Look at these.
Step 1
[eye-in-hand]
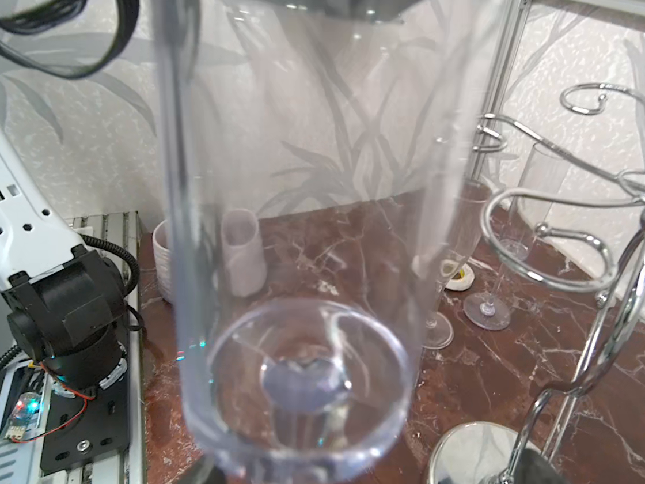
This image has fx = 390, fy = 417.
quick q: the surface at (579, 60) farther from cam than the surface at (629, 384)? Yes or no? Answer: Yes.
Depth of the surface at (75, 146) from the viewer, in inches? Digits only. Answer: 25.1
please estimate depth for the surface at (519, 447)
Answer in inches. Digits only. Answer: 13.5
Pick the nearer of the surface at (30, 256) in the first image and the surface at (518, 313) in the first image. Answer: surface at (30, 256) in the first image
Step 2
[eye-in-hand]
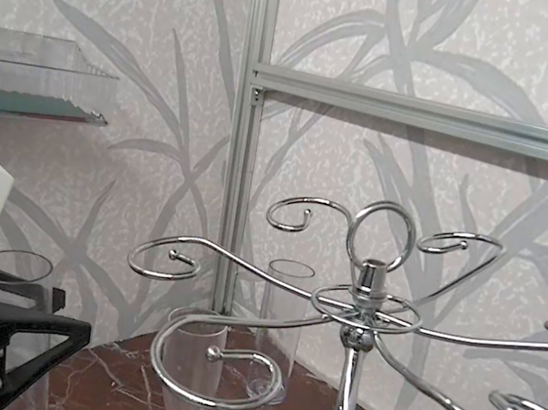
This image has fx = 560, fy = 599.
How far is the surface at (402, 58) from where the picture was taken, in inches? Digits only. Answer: 31.1
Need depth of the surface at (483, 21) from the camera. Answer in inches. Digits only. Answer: 28.2
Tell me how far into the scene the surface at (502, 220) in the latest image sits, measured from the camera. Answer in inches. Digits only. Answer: 27.6
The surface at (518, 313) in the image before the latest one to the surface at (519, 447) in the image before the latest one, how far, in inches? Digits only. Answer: 10.3
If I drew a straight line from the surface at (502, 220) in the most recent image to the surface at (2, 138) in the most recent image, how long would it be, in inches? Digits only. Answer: 24.8
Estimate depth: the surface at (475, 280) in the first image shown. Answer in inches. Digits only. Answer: 24.3
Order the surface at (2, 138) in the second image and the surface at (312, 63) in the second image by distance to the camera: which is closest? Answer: surface at (2, 138) in the second image
